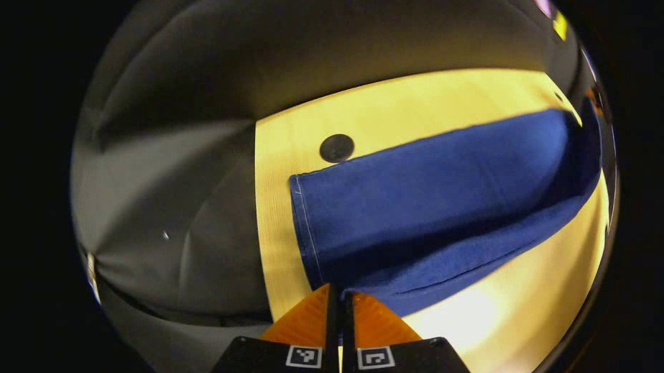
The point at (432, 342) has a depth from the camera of 6.3 cm.
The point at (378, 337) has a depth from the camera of 7.7 cm.
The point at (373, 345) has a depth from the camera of 7.1 cm.
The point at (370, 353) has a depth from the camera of 6.3 cm.
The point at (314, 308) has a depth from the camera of 10.4 cm.
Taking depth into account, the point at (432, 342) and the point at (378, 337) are 2.4 cm apart.
